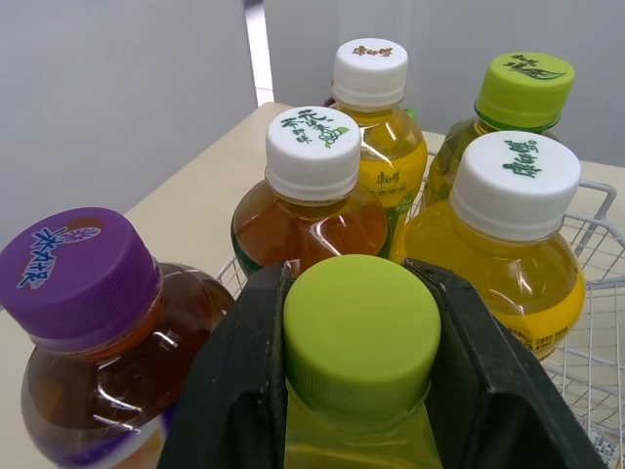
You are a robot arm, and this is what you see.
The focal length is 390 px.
Depth-wise, of the purple-capped bottle located at 83,322 and the amber bottle located at 311,220, the nearer is the purple-capped bottle.
Relative to the camera, point 444,289 sits at a depth of 0.08 m.
The segment joining point 357,121 and the purple-capped bottle located at 83,322 has a length of 0.14 m.
